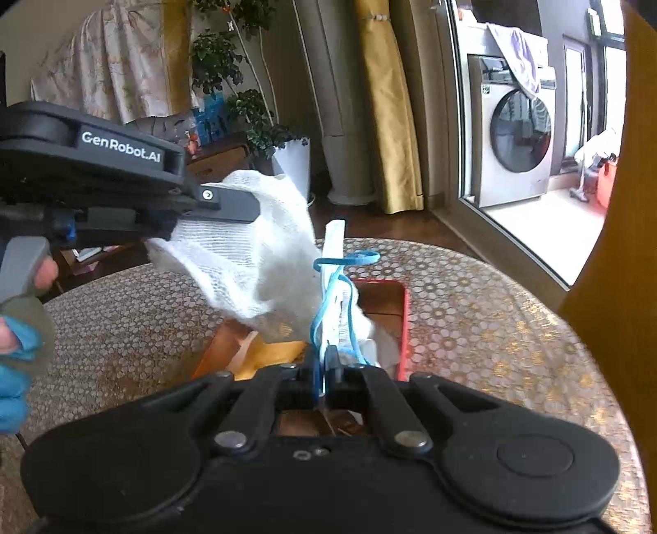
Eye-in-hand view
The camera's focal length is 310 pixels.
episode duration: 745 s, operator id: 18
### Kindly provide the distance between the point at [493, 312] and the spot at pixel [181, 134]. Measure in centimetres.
169.3

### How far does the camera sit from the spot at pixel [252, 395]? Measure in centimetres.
7.5

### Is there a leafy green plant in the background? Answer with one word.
Yes

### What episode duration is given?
The episode duration given is 745 s.

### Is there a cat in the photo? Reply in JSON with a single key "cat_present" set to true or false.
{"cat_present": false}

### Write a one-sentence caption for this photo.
A robotic gripper reaches over a patterned table in a home, with a washing machine visible through a doorway.

